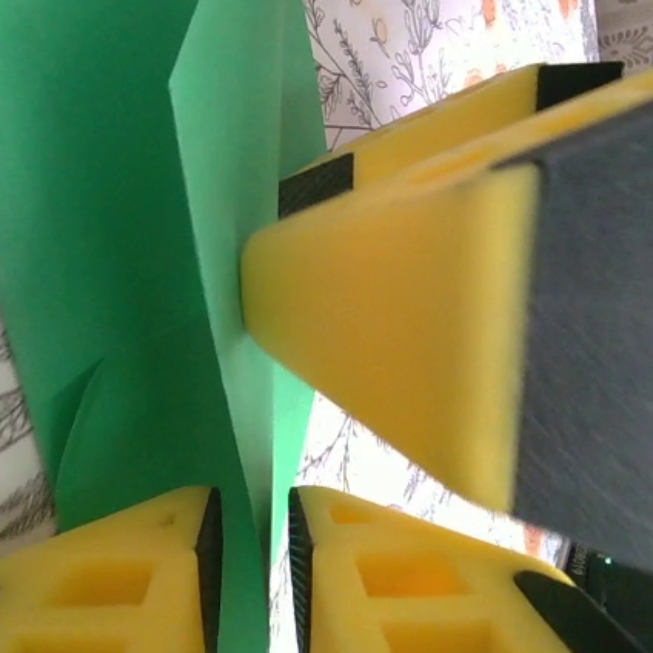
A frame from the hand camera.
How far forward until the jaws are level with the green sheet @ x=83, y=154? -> 2.1 centimeters
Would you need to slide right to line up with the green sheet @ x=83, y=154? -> no
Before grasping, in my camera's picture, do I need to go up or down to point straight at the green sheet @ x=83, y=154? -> up
